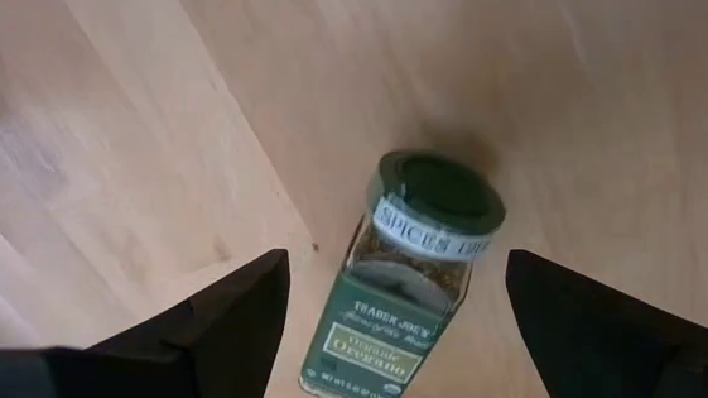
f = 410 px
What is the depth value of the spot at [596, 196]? 14.4 cm.
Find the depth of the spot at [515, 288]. 10.3 cm.
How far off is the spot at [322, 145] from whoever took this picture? 16.2 cm.
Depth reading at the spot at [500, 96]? 13.6 cm.
